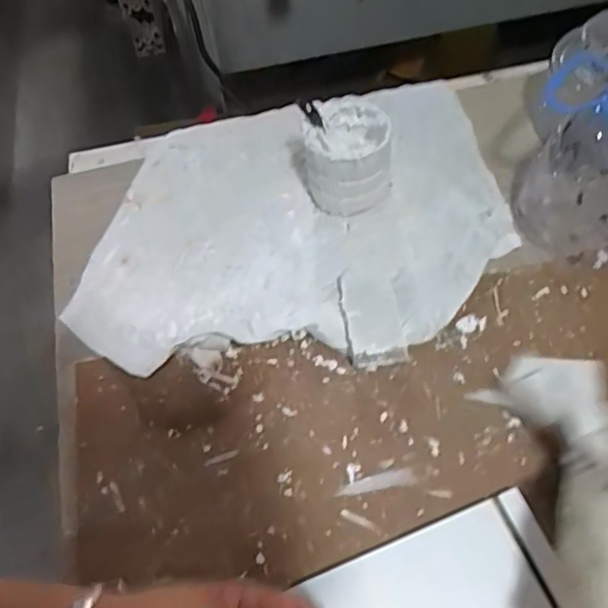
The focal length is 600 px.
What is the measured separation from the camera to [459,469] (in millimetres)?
358

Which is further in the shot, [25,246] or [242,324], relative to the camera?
[25,246]

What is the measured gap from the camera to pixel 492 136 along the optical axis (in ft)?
1.65

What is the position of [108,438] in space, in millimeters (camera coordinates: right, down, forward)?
(-125, 86, 384)

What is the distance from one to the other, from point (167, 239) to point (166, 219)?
0.072 feet

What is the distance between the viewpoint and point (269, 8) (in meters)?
1.36

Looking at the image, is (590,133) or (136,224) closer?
(590,133)

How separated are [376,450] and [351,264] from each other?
13.7 cm

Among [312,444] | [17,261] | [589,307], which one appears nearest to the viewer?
[312,444]

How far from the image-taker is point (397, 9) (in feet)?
4.67

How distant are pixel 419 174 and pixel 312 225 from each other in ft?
0.31

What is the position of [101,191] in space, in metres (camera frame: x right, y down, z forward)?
(-0.172, -0.096, 0.508)

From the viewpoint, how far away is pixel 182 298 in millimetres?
437

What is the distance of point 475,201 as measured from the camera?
0.45 m

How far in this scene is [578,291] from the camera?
1.368 feet

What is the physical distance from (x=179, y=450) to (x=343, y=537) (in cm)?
11.4

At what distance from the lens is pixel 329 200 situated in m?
0.45

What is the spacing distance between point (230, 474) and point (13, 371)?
1.40m

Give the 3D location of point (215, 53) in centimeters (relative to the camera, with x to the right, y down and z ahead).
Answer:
(-21.7, -60.9, 145.5)

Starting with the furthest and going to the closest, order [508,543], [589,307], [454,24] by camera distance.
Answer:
1. [454,24]
2. [589,307]
3. [508,543]

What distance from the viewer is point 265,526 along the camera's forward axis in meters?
0.35

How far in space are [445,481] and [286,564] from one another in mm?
104

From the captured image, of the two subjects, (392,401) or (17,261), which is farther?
(17,261)
